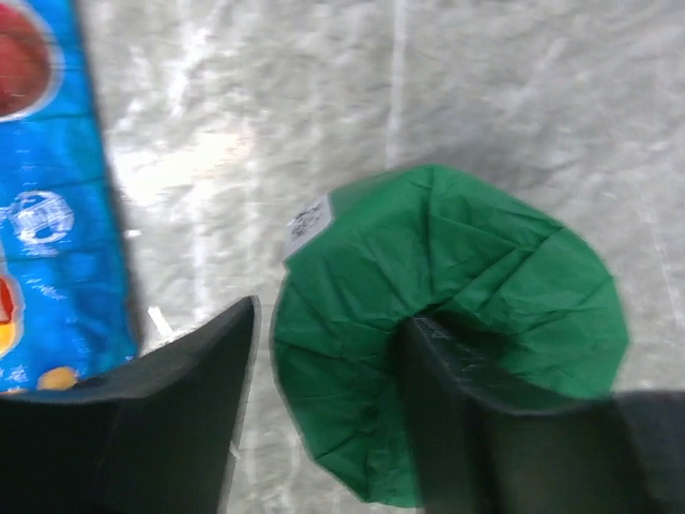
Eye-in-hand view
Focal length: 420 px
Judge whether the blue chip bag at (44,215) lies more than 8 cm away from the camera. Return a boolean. true
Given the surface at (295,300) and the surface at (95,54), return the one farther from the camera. the surface at (95,54)
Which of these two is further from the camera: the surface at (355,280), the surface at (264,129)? the surface at (264,129)
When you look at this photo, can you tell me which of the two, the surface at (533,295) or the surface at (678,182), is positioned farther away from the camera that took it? the surface at (678,182)
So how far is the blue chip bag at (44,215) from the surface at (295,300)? 14.6 cm
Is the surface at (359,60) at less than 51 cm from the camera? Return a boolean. true
